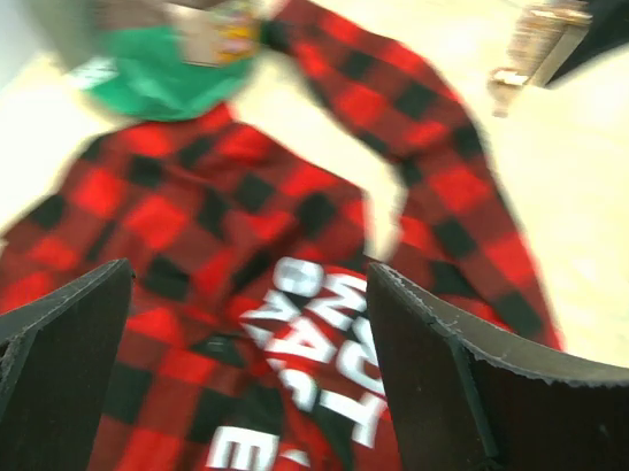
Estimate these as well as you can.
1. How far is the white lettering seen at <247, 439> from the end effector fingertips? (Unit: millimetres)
About 190 mm straight-line.
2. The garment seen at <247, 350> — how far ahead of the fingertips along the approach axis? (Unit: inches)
2.3 in ahead.
